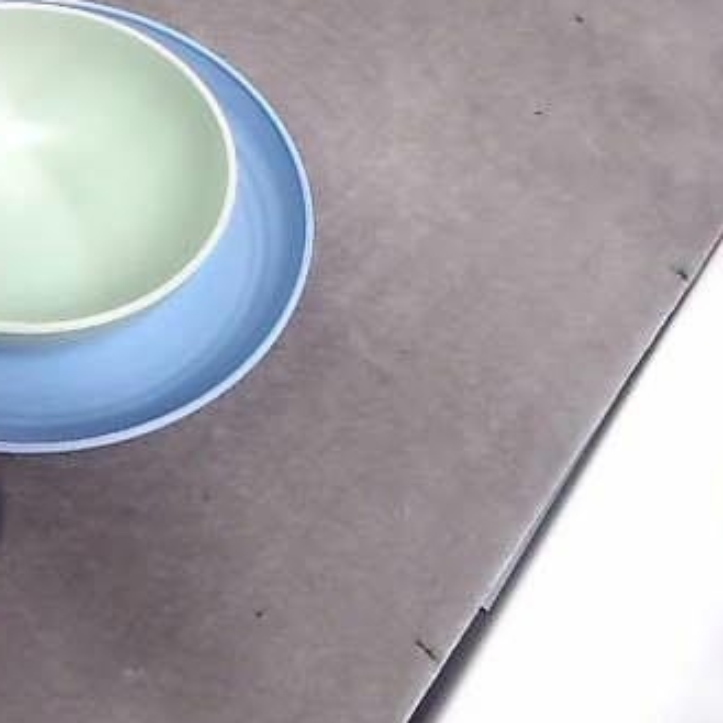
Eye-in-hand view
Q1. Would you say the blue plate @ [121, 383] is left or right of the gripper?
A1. Left, I think.

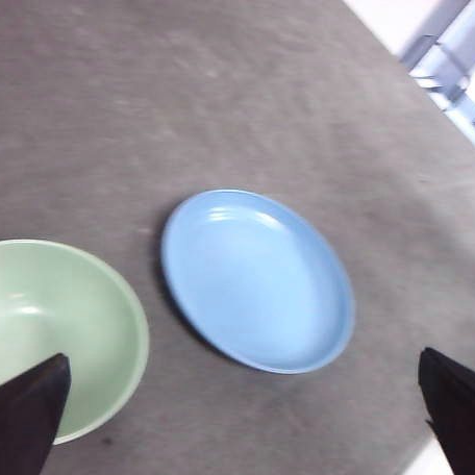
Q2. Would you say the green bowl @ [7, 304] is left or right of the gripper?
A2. Left, I think.

